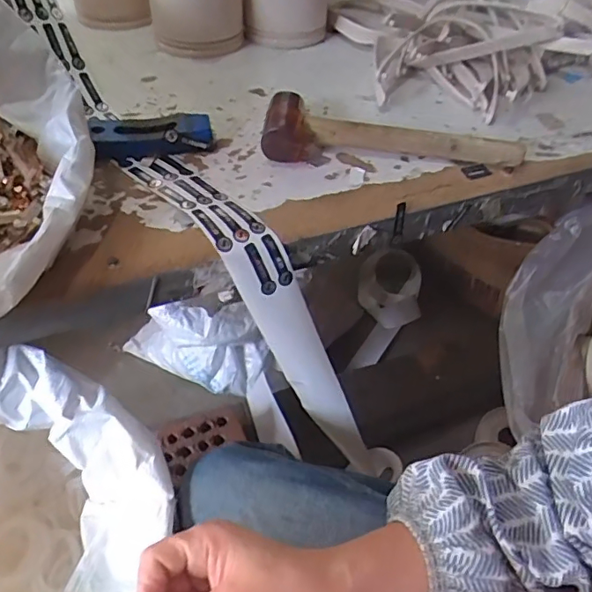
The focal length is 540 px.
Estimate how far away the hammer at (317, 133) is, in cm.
61.1
